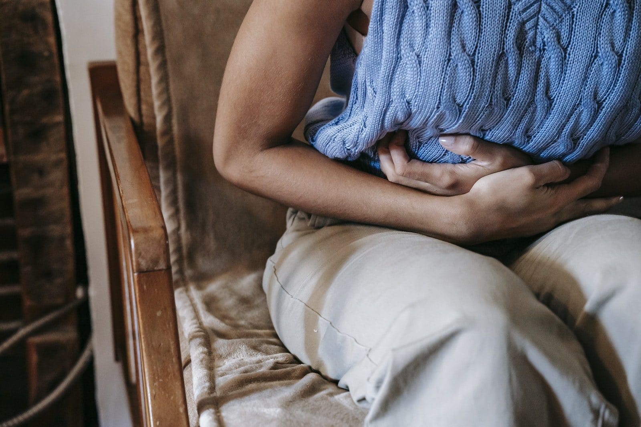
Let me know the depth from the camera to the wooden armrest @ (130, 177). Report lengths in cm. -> About 95 centimetres
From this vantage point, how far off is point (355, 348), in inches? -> About 32 inches
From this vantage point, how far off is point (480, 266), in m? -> About 0.79 metres
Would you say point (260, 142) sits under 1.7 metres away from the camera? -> Yep
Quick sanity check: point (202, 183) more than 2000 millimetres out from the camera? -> Nope
